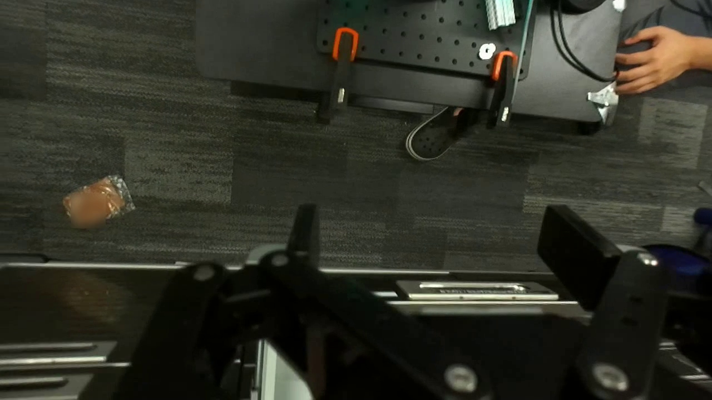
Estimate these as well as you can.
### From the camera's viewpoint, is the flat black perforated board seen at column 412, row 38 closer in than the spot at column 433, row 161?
yep

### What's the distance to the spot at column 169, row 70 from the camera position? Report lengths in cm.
121.7 cm

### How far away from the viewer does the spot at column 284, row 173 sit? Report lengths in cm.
134.4 cm

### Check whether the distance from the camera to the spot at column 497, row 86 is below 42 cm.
nope

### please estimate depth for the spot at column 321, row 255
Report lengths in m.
1.422 m

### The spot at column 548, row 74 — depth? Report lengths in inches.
25.3 in

